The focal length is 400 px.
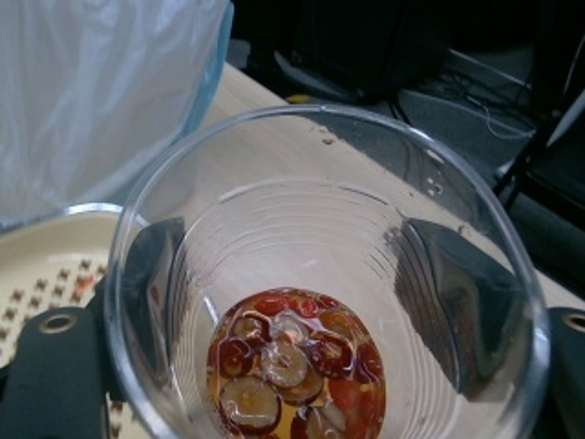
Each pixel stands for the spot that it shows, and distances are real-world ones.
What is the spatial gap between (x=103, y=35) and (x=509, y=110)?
7.094 feet

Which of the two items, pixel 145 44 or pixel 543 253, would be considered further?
pixel 543 253

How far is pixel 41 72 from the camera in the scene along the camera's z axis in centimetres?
22.3

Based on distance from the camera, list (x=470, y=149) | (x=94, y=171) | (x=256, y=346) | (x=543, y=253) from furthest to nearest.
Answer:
(x=470, y=149)
(x=543, y=253)
(x=94, y=171)
(x=256, y=346)

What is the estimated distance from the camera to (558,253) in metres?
1.377

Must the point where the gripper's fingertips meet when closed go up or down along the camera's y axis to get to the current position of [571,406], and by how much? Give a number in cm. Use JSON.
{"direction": "down", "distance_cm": 2.1}

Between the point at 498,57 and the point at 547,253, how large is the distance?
3.799ft

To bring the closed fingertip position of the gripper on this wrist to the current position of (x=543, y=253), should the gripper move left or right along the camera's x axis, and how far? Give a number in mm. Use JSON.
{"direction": "right", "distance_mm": 816}

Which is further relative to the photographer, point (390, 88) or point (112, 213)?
point (390, 88)

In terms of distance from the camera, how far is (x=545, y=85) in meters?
1.928

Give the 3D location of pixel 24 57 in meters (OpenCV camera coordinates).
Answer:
(-0.155, -0.094, 0.215)

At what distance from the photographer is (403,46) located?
174.0cm

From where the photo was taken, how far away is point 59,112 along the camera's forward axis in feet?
0.790

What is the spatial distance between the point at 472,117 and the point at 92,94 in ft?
6.468

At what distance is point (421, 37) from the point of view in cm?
180.5

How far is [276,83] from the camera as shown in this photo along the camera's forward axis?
5.844 feet

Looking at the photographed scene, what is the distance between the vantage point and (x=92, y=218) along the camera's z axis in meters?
0.222

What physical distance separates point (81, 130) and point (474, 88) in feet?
7.298

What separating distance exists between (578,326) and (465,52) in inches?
94.49

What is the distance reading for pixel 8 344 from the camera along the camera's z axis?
0.184 metres

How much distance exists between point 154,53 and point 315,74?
1.724 meters

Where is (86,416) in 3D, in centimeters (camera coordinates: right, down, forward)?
(-2.7, 2.6, 5.0)

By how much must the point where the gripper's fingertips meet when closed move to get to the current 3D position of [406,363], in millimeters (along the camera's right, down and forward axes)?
(40, 43, 27)

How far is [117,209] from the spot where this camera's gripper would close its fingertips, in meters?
0.155

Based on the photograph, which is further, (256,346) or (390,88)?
(390,88)

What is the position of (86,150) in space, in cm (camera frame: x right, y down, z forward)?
(-14.1, -4.7, 26.0)

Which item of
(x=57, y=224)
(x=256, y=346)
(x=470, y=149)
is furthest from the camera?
(x=470, y=149)
